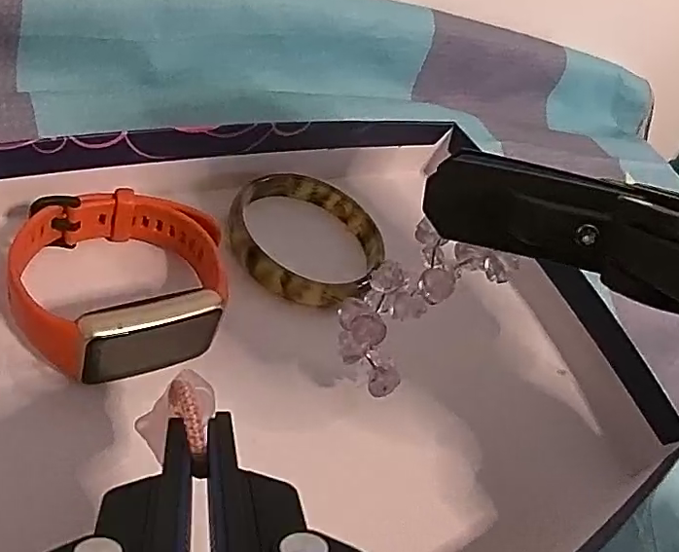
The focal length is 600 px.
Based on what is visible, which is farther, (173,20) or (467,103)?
(467,103)

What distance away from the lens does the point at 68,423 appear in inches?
5.71

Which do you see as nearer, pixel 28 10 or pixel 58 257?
pixel 58 257

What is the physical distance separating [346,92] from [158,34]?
126 millimetres

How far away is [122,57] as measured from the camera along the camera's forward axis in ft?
0.86

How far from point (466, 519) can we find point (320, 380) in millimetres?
68

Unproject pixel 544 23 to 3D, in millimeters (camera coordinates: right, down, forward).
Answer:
(178, -202, 444)

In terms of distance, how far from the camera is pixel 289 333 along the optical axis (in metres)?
0.20

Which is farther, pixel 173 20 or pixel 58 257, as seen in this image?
pixel 173 20

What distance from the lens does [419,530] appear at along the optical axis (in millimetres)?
172

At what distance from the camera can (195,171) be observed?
0.701ft

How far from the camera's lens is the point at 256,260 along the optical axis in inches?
8.06

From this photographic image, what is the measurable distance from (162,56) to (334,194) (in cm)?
11.7

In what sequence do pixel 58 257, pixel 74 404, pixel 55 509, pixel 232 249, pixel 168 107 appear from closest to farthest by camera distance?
pixel 55 509 → pixel 74 404 → pixel 58 257 → pixel 232 249 → pixel 168 107

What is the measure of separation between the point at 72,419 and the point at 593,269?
0.14 metres

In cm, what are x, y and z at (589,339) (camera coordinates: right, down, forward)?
(11.1, 2.6, 24.6)

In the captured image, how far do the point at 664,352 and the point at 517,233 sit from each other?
0.23 metres

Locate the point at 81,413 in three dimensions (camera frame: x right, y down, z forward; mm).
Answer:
(-69, 38, 148)

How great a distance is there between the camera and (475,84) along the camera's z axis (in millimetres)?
419

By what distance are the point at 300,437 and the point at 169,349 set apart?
0.156ft

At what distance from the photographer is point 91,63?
0.837ft

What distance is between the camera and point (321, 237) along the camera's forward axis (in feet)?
0.78

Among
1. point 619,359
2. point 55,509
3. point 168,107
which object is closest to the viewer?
point 55,509
